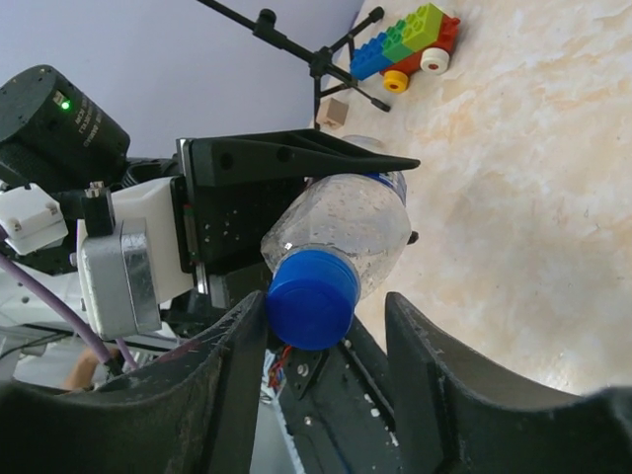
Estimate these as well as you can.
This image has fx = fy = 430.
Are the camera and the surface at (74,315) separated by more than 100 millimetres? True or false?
True.
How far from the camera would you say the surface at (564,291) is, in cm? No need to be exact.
Maybe 25 centimetres.
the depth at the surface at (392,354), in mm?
Maybe 127 millimetres.
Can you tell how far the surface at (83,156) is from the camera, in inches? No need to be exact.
The surface at (83,156) sits about 9 inches away.
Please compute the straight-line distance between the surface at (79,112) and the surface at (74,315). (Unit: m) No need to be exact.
I get 0.13 metres.
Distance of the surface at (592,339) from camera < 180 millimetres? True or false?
False.
